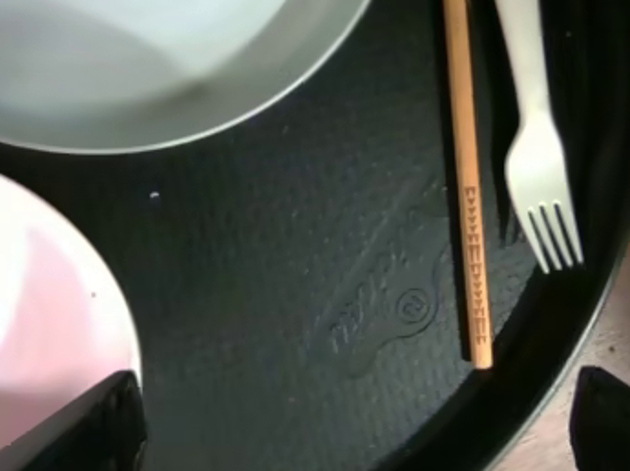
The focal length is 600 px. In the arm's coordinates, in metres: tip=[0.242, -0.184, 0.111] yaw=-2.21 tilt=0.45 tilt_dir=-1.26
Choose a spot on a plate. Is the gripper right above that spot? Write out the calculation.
Plate: at (90, 10)
Where the gripper would land: (268, 255)
Gap right in the picture ≈ -0.055 m
Gap up in the picture ≈ 0.081 m
Picture right, in the arm's axes = (cos(yaw), sin(yaw)) = (cos(-2.21), sin(-2.21)) = (-0.597, -0.803)
Picture up, in the arm's axes = (-sin(yaw), cos(yaw)) = (0.803, -0.597)
Move = gap right · picture right + gap up · picture up = -0.055 · (-0.597, -0.803) + 0.081 · (0.803, -0.597) = (0.098, -0.004) m
Goal = tip + move = (0.242, -0.184) + (0.098, -0.004) = (0.340, -0.188) m
Distance to move = √(0.098² + (-0.004)²) = 0.098 m
Lined up (within 0.02 m)? 0.098 ≥ 0.02, so no
